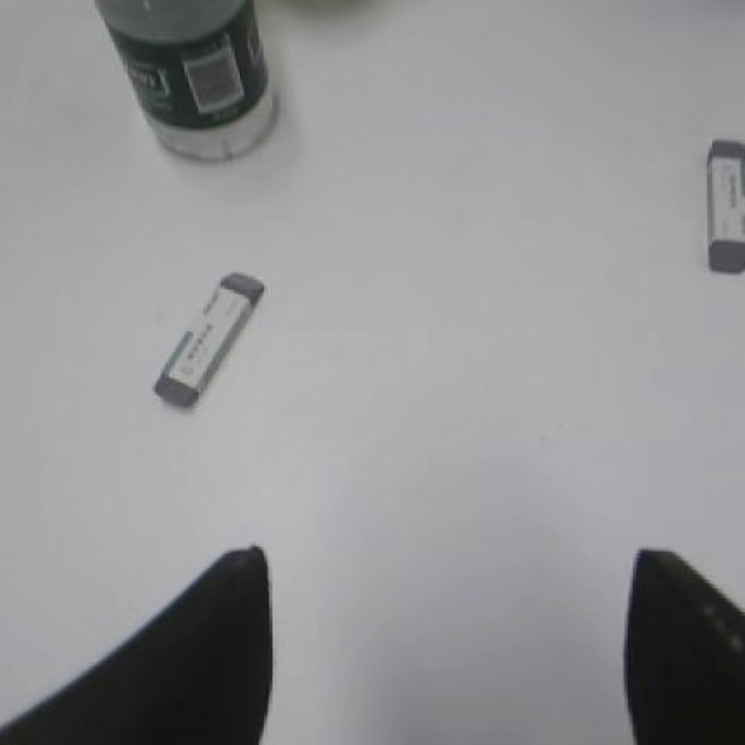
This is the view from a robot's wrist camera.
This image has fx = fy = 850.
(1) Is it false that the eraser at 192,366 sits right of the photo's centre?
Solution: Yes.
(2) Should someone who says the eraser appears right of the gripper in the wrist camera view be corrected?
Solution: Yes.
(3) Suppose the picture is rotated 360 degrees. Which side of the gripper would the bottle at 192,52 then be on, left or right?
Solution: Left.
